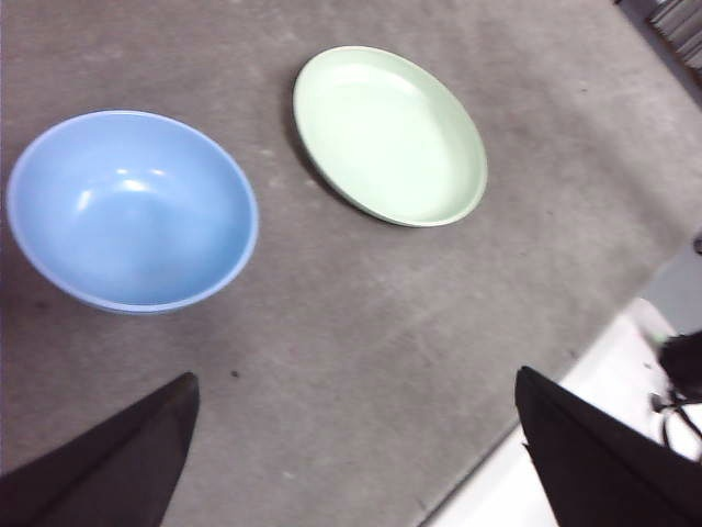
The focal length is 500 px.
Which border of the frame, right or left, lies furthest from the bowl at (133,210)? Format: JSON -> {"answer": "right"}
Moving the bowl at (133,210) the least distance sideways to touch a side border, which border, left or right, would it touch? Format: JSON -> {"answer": "left"}
